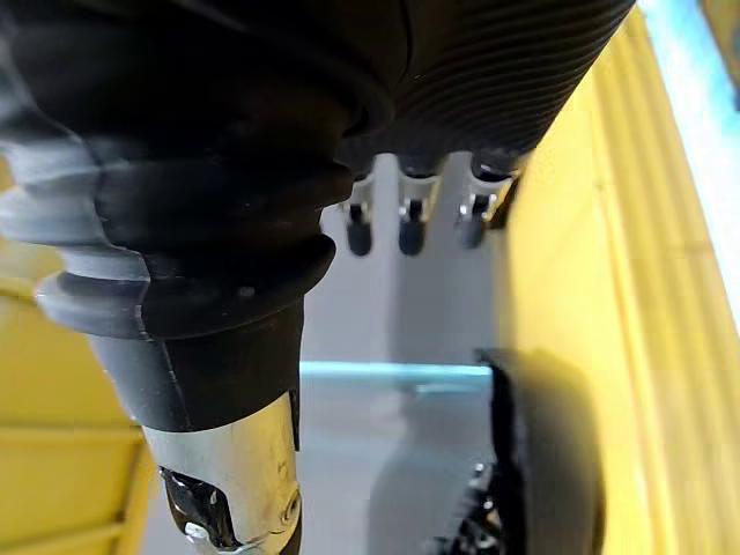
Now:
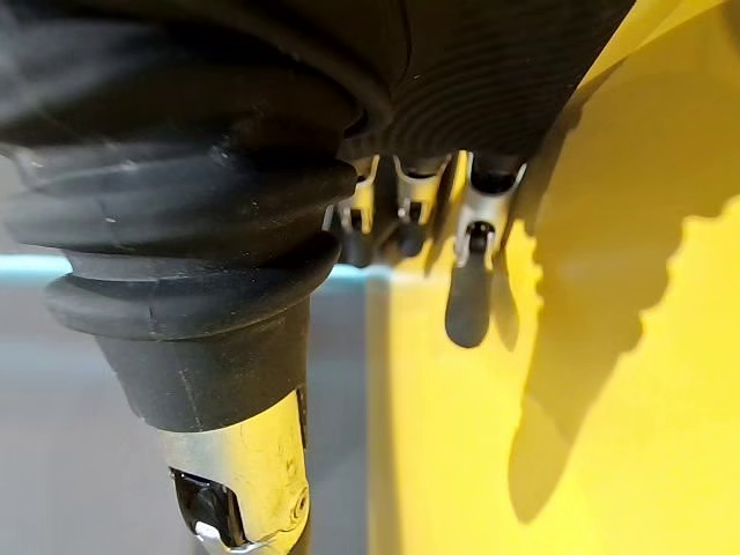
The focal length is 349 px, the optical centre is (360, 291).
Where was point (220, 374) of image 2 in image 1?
on the gripper
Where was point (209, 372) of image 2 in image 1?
on the gripper
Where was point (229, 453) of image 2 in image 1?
moved
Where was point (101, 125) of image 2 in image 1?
on the gripper
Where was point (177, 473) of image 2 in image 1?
on the gripper
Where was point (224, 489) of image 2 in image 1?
moved
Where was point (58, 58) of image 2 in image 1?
on the gripper
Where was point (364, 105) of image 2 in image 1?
on the gripper
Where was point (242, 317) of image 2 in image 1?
on the gripper
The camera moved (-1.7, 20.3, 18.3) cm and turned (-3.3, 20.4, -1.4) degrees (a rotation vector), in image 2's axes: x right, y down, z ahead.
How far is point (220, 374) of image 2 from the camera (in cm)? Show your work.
In image 1: it moves with the camera, so can't triangulate
Depth: about 6.9 cm
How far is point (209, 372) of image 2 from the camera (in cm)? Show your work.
In image 1: it moves with the camera, so can't triangulate
Depth: about 6.8 cm
